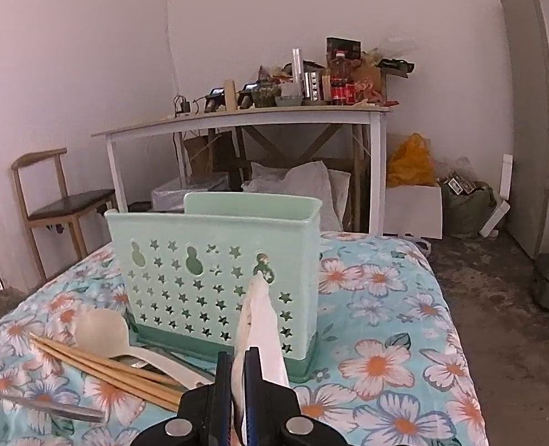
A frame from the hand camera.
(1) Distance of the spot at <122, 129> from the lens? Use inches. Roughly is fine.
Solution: 50 in
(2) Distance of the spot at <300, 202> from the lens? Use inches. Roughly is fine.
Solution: 11 in
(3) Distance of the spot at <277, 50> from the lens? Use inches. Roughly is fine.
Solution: 86 in
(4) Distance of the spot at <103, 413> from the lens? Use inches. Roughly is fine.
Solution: 8 in
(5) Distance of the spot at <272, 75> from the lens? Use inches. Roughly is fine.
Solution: 77 in
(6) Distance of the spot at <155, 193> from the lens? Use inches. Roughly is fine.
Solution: 60 in
